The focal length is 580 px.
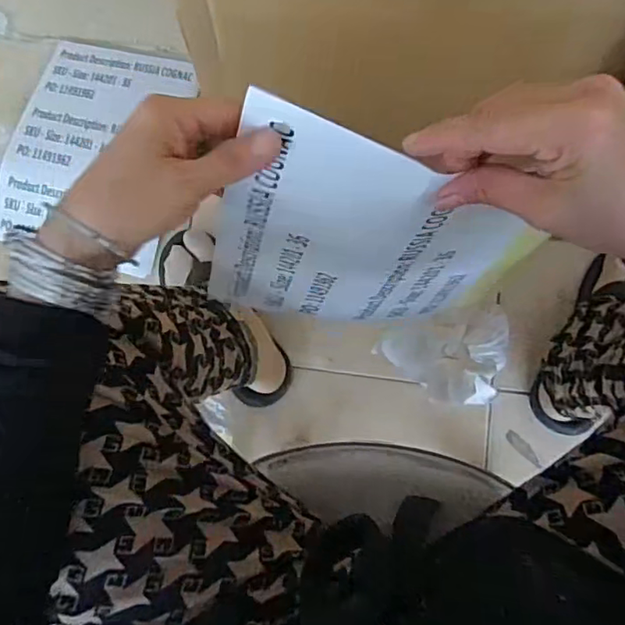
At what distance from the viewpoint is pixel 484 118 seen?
236 millimetres

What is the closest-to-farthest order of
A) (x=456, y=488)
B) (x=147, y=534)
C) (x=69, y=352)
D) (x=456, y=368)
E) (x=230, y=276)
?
(x=69, y=352) < (x=147, y=534) < (x=230, y=276) < (x=456, y=488) < (x=456, y=368)

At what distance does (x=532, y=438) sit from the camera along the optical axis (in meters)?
0.711

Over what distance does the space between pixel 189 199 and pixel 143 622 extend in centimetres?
26.1

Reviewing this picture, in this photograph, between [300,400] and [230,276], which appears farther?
[300,400]

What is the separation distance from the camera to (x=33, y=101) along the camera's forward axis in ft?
2.405

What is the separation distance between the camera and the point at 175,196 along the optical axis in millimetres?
280

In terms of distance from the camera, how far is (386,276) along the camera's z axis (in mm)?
388

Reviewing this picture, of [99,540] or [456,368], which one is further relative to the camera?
[456,368]

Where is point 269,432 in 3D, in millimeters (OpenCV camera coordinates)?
(-53, 141, 727)

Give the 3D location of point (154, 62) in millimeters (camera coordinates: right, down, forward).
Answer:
(-217, -345, 755)

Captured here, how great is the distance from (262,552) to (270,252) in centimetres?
19.9

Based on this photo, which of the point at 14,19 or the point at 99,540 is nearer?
the point at 99,540

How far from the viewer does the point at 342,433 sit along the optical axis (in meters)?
0.726

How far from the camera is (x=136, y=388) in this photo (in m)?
0.376

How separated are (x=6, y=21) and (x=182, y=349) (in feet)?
2.077

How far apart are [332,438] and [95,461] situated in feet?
1.351

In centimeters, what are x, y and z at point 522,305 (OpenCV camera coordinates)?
(26.1, -1.3, 72.5)

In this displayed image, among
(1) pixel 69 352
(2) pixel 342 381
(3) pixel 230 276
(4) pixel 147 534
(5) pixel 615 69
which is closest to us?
(1) pixel 69 352

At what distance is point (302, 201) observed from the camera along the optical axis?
12.69 inches

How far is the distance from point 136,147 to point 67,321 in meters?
0.120

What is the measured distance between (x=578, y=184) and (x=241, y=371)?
0.421 m

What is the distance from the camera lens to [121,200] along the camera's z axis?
0.272 meters
